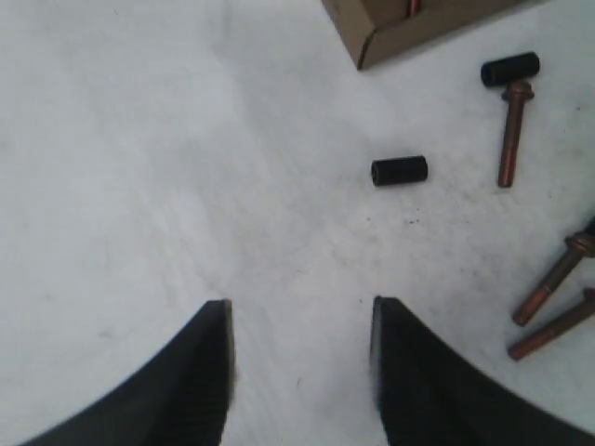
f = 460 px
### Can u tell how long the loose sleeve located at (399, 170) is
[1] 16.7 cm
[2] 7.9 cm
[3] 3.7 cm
3

